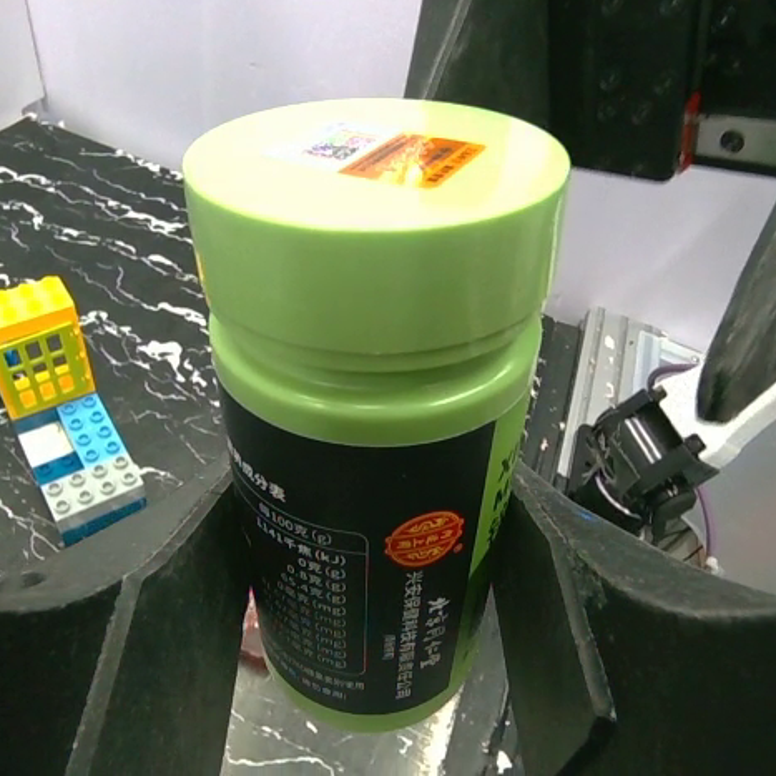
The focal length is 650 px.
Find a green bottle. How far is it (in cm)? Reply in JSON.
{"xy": [376, 236], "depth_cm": 6.5}
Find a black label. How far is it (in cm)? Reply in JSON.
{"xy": [361, 534], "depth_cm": 9.2}
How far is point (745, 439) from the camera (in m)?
0.45
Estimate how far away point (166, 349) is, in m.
0.61
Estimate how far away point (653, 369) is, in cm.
73.5
